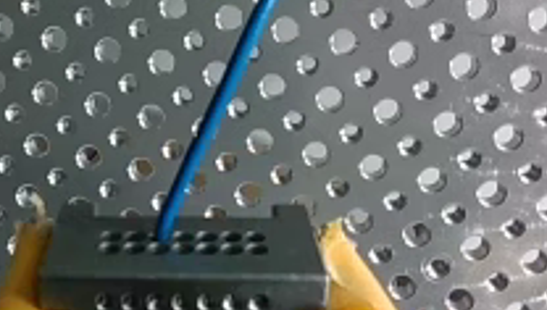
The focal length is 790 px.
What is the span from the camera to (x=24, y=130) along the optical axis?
282 mm

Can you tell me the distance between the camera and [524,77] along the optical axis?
0.906ft

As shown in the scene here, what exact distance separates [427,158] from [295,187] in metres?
0.046

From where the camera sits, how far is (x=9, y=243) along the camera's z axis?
0.293m

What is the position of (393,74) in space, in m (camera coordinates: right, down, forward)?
(0.040, -0.027, 0.277)

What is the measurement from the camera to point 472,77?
27.6 centimetres

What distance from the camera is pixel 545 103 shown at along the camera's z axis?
0.278 metres

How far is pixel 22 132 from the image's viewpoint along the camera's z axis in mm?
283

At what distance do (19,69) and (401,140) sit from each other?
0.138 metres

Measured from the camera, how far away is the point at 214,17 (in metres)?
0.273

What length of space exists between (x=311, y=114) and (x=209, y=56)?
0.135 feet

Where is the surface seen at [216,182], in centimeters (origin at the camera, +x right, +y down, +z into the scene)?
(-2.0, 1.0, 28.5)

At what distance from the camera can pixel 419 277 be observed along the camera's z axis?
29.1 cm

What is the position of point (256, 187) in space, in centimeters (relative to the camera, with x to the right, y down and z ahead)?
(-0.6, 1.2, 28.6)

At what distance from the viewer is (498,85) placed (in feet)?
0.908

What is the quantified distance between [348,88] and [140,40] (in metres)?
0.074

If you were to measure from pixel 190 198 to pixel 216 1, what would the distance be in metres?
0.071

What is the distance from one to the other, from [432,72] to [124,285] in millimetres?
189
